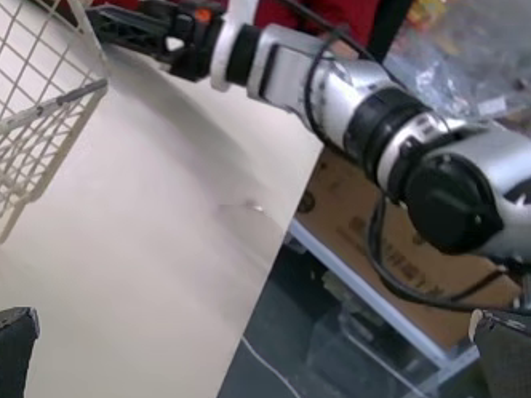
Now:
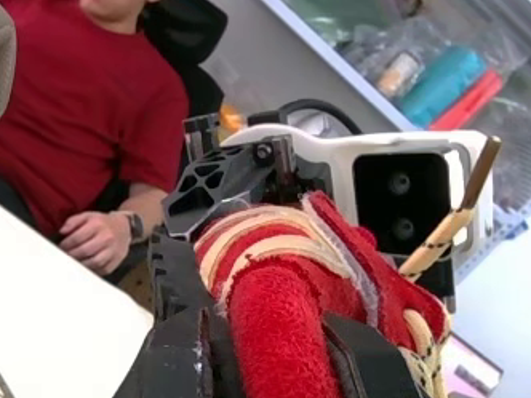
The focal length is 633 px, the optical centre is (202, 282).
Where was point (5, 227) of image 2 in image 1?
hidden
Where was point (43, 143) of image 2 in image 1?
out of view
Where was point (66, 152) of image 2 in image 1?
out of view
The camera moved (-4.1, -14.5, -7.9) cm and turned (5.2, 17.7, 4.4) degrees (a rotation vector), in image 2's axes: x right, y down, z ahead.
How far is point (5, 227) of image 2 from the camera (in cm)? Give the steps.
In image 1: hidden, so can't triangulate
Depth by eye: about 70.2 cm
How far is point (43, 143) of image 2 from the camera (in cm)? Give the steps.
In image 1: out of view, so can't triangulate
Depth by eye: about 112.2 cm
